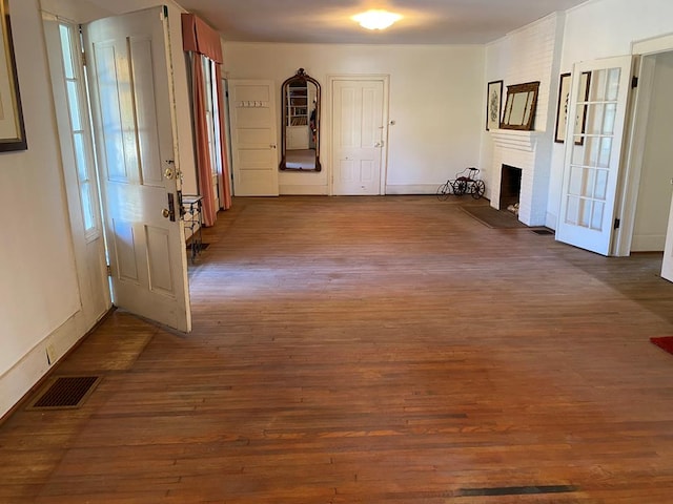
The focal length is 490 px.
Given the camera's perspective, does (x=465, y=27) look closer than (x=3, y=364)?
No

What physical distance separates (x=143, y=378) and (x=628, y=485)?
2587 millimetres

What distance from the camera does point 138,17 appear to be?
121 inches

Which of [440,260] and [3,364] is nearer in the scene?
[3,364]

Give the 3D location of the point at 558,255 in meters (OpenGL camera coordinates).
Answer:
(2.52, -0.04, -5.52)

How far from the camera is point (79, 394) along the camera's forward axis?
9.16 ft

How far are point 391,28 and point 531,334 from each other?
18.5 feet

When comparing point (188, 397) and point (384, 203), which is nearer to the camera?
point (188, 397)

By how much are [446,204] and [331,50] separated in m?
3.55

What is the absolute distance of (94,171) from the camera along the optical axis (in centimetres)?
365

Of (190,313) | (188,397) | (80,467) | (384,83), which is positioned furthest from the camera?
(384,83)

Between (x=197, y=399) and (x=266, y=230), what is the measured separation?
4.20 m

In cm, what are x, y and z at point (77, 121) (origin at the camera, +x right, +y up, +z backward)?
(-183, 93, -345)

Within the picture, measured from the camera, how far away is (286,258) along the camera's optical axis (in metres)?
5.46

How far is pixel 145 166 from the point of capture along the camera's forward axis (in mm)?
3346

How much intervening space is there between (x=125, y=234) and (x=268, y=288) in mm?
1360

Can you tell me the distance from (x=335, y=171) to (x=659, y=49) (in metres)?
5.85

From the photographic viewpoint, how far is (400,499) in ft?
6.63

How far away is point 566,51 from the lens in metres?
6.22

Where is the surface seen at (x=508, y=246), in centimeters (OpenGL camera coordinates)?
(209, 7, -592)

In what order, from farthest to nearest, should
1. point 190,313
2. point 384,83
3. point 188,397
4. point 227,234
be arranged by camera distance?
point 384,83 > point 227,234 > point 190,313 > point 188,397

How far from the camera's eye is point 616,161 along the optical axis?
520cm

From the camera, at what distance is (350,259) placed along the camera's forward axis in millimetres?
5418
